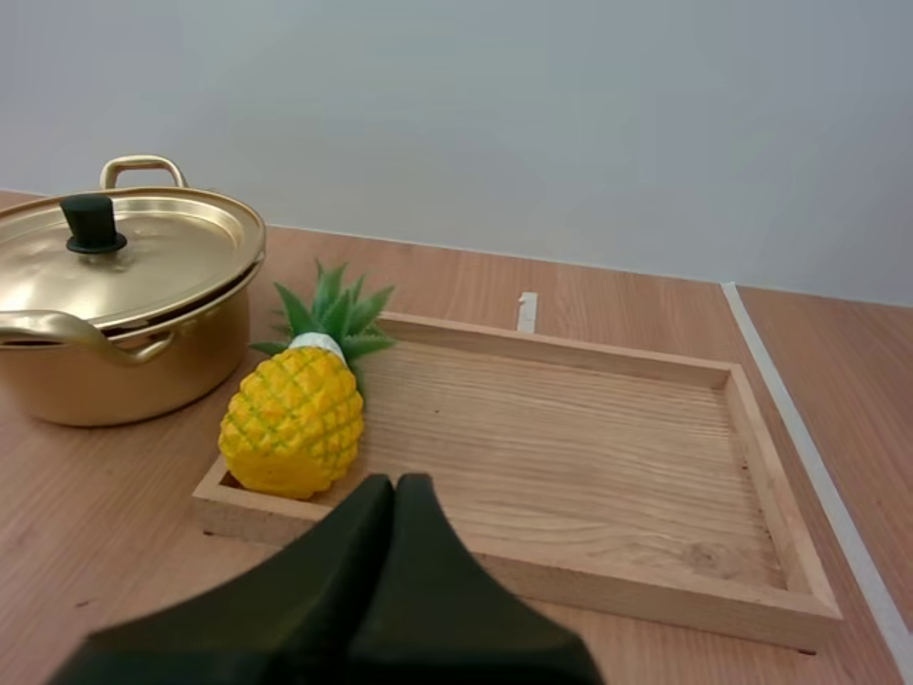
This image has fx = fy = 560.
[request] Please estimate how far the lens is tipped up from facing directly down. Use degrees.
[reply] around 54 deg
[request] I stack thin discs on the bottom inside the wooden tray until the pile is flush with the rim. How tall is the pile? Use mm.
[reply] around 16 mm
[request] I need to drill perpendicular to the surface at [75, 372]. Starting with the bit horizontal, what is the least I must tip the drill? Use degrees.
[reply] around 17 deg
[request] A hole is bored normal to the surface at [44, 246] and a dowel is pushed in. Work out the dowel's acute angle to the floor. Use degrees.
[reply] around 80 deg
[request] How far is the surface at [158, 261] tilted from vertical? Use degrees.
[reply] around 83 deg
